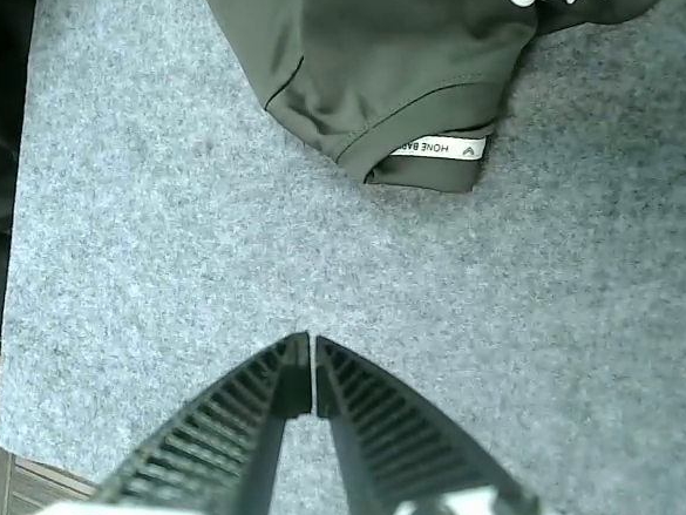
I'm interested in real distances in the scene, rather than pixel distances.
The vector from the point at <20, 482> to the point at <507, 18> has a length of 152.9 cm.
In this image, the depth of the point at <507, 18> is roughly 21.7 cm.
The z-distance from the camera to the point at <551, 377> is 26.3 cm.
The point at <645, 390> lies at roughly 25.0 cm from the camera.
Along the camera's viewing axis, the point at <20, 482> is 129.9 cm out.
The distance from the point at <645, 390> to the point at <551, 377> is 4.1 cm.
